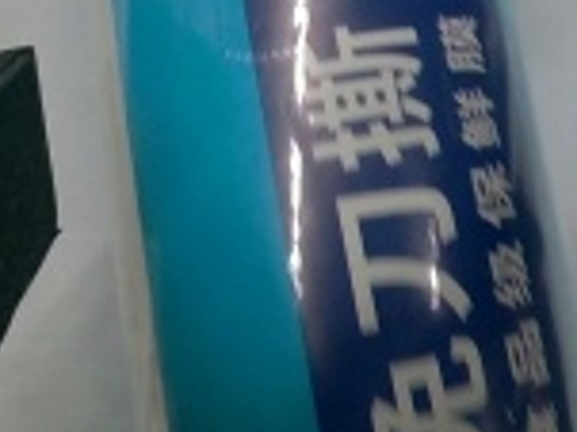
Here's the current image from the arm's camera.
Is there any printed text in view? Yes, there is.
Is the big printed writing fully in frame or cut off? Cut off at the bottom
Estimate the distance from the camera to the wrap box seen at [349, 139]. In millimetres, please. The wrap box seen at [349, 139] lies at roughly 87 mm from the camera.
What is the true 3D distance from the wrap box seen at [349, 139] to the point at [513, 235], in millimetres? The Euclidean distance from the wrap box seen at [349, 139] to the point at [513, 235] measures 21 mm.
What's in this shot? A close-up of a shiny blue package with white Chinese characters, lying on a pale surface with a dark object at the left edge.
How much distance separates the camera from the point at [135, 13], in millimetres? The estimated depth of the point at [135, 13] from the camera is 95 mm.
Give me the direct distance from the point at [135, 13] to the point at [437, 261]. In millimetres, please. The vector from the point at [135, 13] to the point at [437, 261] has a length of 45 mm.
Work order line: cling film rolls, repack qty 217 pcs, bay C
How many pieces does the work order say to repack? The work order says to repack 217 pieces.
